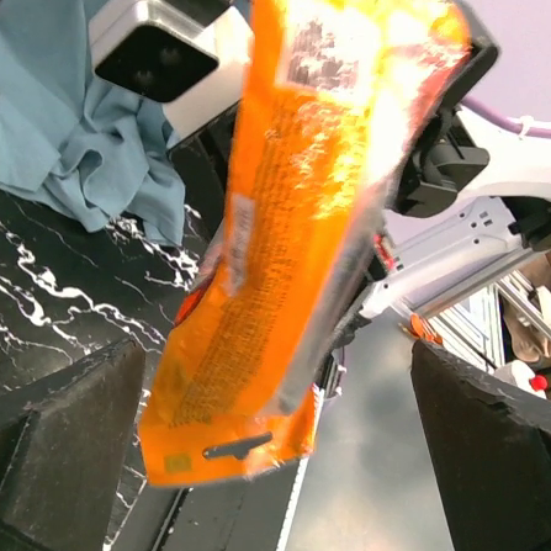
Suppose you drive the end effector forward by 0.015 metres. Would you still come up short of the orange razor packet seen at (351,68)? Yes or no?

yes

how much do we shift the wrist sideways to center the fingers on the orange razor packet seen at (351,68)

0.017 metres to the right

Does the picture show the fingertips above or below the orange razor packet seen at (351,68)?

below

